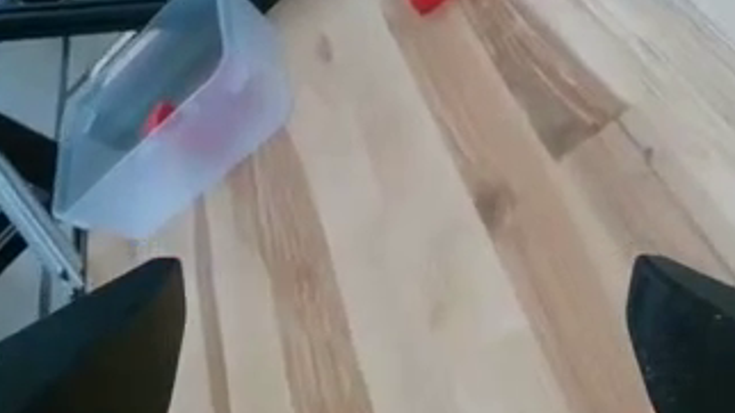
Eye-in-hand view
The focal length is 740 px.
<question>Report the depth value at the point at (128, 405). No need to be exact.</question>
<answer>0.09 meters from the camera.</answer>
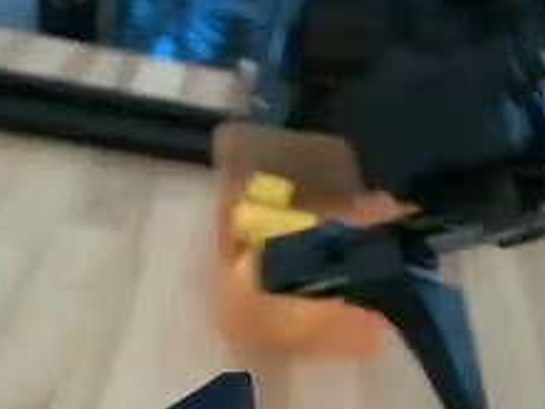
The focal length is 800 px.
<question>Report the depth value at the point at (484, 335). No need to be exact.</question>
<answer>0.58 meters from the camera.</answer>
